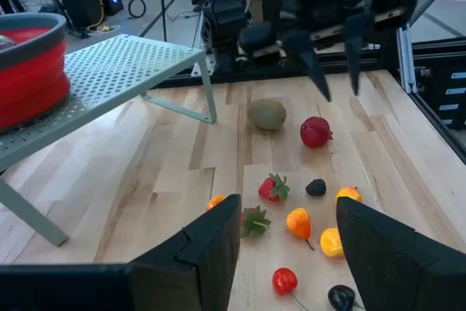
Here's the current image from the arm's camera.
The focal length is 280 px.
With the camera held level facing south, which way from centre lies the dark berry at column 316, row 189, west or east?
west
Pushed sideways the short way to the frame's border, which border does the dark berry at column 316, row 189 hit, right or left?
right
